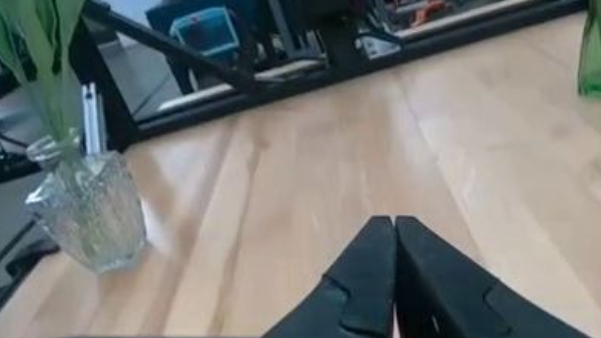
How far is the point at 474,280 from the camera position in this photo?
2.86 inches

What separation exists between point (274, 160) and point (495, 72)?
0.288 metres

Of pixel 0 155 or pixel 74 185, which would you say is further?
pixel 0 155

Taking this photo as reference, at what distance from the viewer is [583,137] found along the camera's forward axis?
1.326 ft

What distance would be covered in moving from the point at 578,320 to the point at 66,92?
408 mm

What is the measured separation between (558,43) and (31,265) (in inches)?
25.89

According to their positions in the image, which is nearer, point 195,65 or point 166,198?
point 166,198

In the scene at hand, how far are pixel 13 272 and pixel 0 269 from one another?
61 mm

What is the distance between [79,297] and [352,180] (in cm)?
26.2

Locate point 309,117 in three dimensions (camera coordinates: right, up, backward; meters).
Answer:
(0.014, 0.067, -0.648)

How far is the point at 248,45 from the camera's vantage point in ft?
9.653

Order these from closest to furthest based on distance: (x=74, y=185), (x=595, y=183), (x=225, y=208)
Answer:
1. (x=595, y=183)
2. (x=74, y=185)
3. (x=225, y=208)

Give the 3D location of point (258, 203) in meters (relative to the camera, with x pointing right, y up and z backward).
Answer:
(-0.039, -0.033, -0.496)

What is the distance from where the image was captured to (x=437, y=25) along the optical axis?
0.762 m

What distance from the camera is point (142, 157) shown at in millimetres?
727

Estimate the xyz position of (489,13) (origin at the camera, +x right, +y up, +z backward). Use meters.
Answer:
(0.294, 0.242, -0.737)

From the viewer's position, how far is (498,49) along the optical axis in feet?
2.119

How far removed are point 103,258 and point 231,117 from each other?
0.332 metres

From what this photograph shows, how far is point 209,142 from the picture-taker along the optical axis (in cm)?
68.9

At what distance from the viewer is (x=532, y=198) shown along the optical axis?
0.359m

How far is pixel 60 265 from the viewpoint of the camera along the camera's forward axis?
0.523m

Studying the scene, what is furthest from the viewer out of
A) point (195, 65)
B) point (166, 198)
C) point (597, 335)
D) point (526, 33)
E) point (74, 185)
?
point (195, 65)

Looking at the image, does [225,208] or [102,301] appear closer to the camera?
[102,301]
